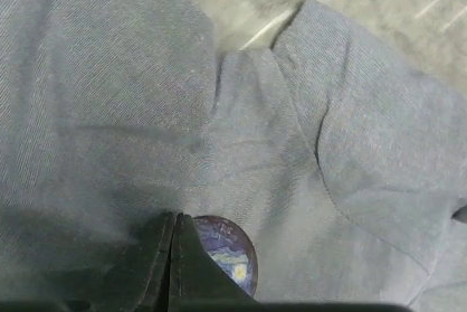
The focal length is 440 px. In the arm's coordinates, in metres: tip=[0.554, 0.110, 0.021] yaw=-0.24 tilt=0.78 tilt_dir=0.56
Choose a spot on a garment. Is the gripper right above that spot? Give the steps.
Garment: pixel (30, 95)
Going straight down, the gripper lands at: (152, 208)
Error right in the image ≈ -0.038 m
Error up in the image ≈ 0.045 m
Image right, in the arm's axes = (cos(yaw), sin(yaw)) = (cos(-0.24), sin(-0.24)) = (0.971, -0.238)
Image up, in the arm's axes = (-sin(yaw), cos(yaw)) = (0.238, 0.971)
Move = error right · image right + error up · image up = -0.038 · (0.971, -0.238) + 0.045 · (0.238, 0.971) = (-0.026, 0.053) m
Target = tip + move = (0.554, 0.110) + (-0.026, 0.053) = (0.528, 0.163) m
Length of the move = √((-0.026)² + 0.053²) = 0.059 m
Lined up (within 0.02 m)? 0.059 ≥ 0.02, so no
